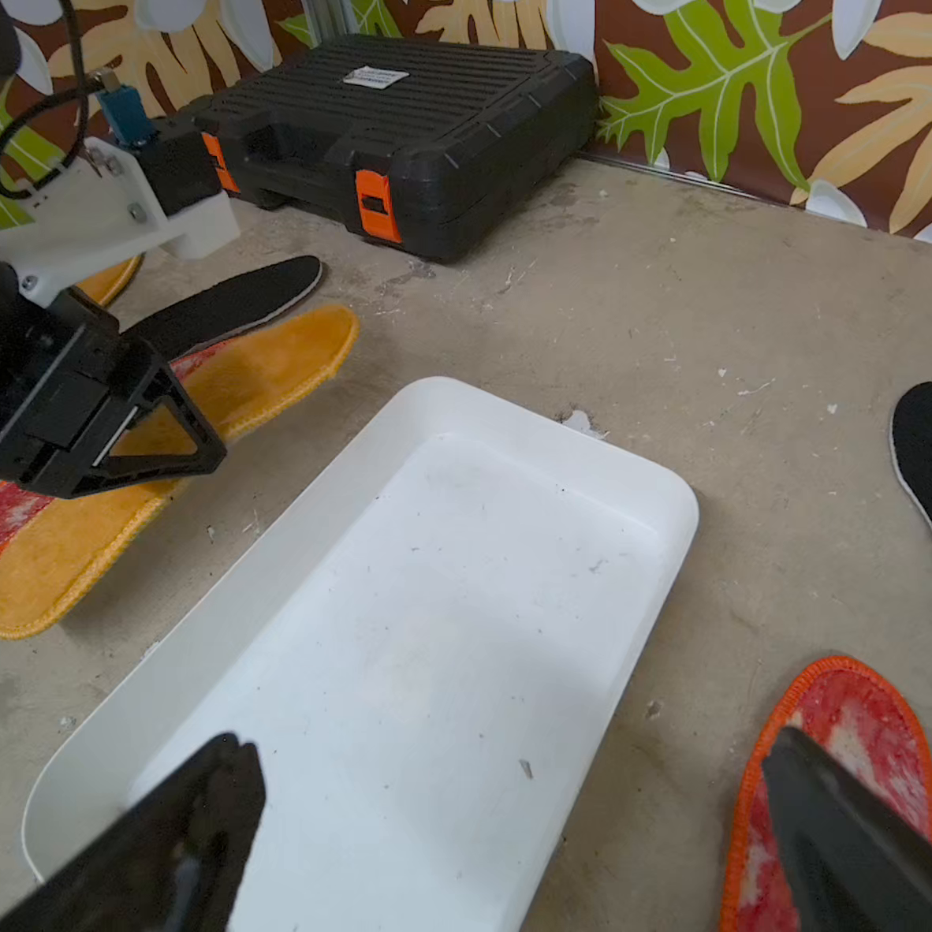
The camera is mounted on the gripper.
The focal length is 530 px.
[INFO] the red-white insole at pixel (x=846, y=725) left or right of hand: Right.
